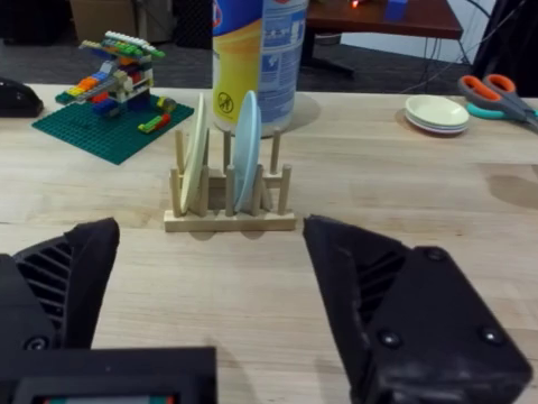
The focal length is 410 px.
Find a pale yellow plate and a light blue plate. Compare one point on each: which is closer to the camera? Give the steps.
Pale yellow plate: pixel (442, 112), depth: about 55.0 cm
Light blue plate: pixel (247, 134), depth: about 35.5 cm
Depths: 35.5 < 55.0
Closer to the camera: light blue plate
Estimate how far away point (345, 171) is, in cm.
47.9
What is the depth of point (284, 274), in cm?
36.3
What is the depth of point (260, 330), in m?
0.320
